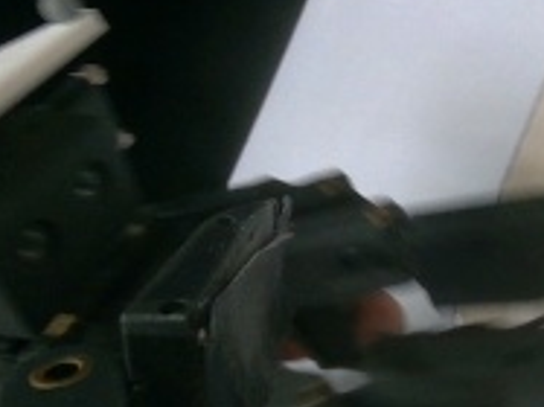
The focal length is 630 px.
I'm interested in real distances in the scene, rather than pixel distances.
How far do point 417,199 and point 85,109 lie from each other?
0.545 ft

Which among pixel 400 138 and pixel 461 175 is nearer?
pixel 461 175

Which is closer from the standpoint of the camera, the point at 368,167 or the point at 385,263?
the point at 385,263

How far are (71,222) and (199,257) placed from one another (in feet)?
0.21

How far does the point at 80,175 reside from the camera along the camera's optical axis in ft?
0.46

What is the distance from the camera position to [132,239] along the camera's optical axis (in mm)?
157

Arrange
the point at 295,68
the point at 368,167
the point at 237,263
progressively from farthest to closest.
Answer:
the point at 295,68, the point at 368,167, the point at 237,263

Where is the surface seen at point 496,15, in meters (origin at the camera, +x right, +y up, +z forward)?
(0.099, 0.083, 0.268)

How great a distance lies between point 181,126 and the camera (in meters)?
1.07

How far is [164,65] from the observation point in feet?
3.38

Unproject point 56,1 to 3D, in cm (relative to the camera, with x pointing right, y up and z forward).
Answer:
(-4.2, 4.1, 14.0)

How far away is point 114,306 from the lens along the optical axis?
0.15 metres

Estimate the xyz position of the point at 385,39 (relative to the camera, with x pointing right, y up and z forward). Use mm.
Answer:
(66, 95, 360)

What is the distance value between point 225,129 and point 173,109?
8.6cm

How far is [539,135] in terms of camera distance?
19.7 cm

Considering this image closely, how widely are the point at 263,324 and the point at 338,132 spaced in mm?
295

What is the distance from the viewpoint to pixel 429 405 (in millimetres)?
112

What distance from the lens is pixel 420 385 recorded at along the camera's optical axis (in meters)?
0.11

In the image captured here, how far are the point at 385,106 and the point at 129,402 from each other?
28.4 cm

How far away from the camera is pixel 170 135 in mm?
1071

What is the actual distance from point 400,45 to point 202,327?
30.0cm

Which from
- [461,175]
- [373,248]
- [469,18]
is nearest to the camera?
[373,248]
